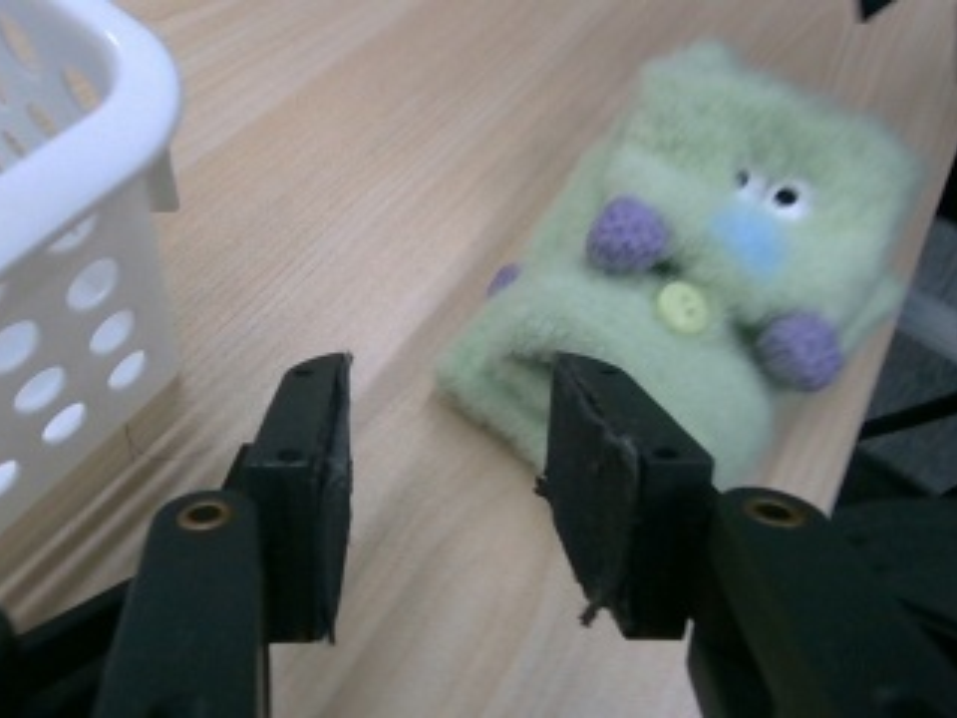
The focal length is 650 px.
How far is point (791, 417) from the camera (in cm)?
17.4
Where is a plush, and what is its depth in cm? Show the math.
Location: (701, 276)
Edge pixels: (563, 191), (829, 384)
Apparent size = √((829 - 563)² + (384 - 191)²) = 329 px
Physical size ≈ 7.3 cm
Depth = focal length × physical size / apparent size = 650 × 7.3 / 329 = 14.4 cm
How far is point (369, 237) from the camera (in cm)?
18.1
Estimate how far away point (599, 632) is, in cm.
14.0
